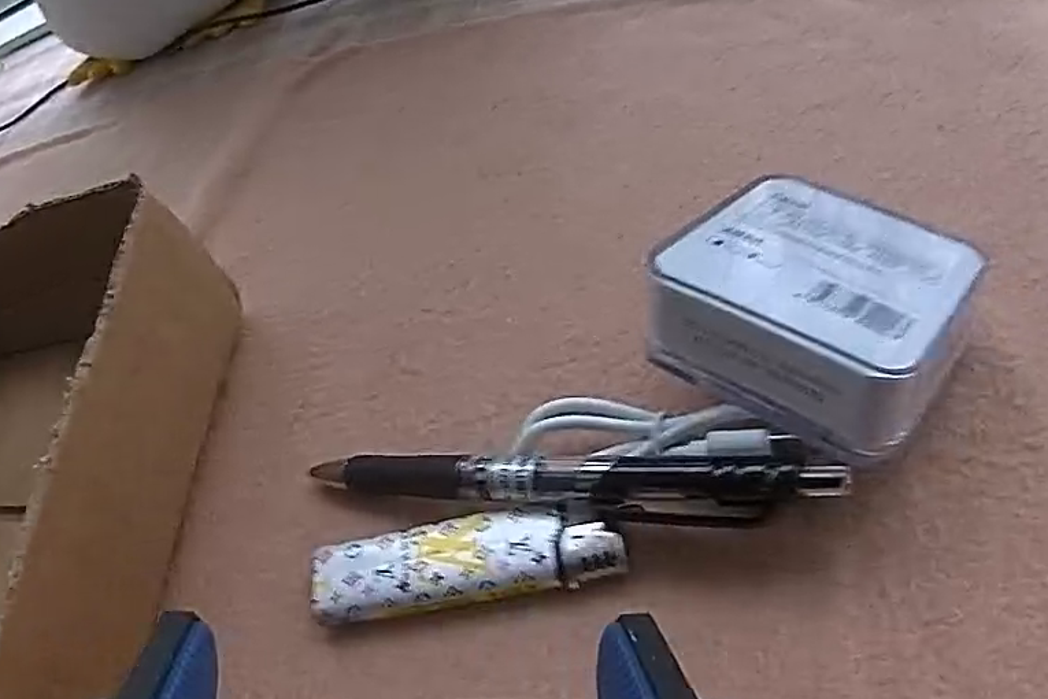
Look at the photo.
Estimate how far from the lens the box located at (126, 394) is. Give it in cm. 23 cm
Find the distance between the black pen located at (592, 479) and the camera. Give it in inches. 8 in
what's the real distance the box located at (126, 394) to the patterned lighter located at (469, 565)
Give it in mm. 108 mm
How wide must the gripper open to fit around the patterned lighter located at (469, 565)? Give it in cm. 2 cm
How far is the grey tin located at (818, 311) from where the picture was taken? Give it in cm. 16 cm
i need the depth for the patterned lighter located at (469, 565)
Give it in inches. 8 in
